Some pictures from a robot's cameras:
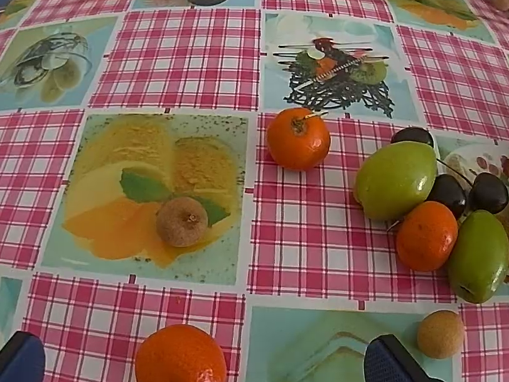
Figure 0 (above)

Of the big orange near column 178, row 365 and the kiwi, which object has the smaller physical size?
The kiwi.
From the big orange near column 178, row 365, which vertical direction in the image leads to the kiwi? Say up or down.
Up.
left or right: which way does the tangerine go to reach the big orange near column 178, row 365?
Left.
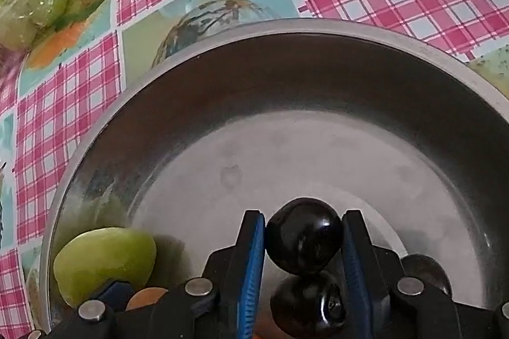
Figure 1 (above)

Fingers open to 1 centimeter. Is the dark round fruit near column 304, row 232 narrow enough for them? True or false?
False.
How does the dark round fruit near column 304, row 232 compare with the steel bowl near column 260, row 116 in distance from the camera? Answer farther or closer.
Closer.
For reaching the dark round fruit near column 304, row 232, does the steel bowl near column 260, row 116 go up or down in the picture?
Down.
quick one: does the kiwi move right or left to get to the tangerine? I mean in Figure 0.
Right.
